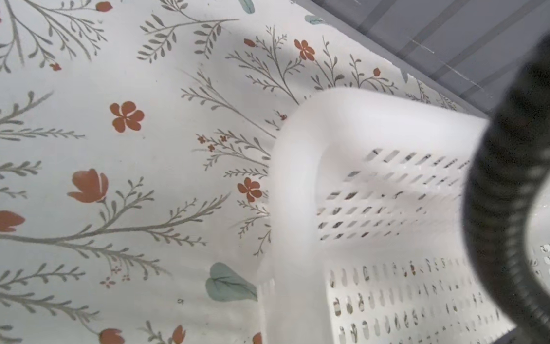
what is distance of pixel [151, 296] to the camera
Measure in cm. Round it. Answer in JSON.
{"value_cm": 16}
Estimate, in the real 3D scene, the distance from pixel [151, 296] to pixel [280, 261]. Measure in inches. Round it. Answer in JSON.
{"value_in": 4}
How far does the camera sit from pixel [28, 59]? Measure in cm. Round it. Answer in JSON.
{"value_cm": 17}
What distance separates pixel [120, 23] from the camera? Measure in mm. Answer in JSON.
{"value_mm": 199}
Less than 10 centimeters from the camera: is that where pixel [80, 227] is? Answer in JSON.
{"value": false}
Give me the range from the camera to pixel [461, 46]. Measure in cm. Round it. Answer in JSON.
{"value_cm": 35}
